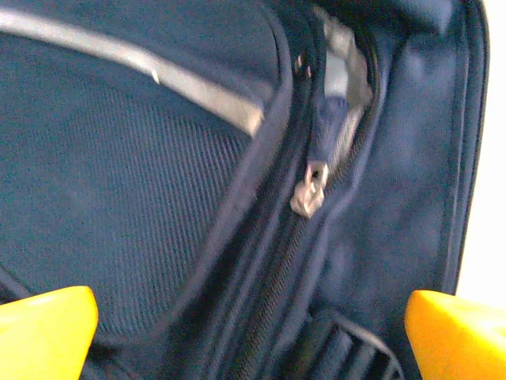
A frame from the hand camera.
the bag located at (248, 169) forward distance from tips along the gripper's pointing direction = 34 millimeters
claw alignment to the bag = Left 1 millimeter, up 30 millimeters
